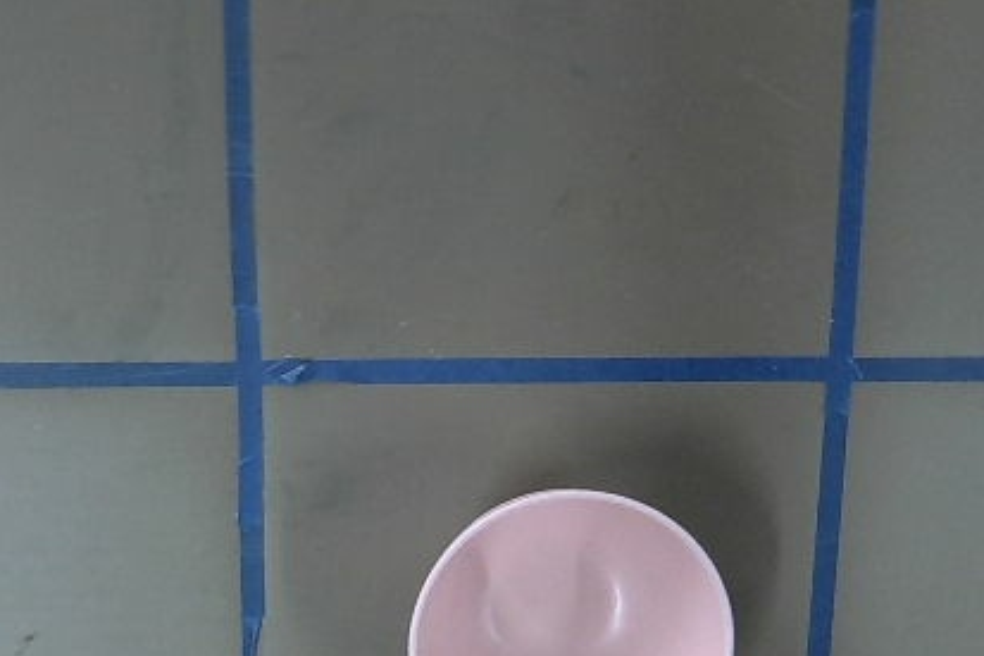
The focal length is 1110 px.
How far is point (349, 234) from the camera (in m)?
0.43
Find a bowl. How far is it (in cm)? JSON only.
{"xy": [570, 628], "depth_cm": 45.9}
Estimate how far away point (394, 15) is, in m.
0.41
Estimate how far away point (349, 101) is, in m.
0.42
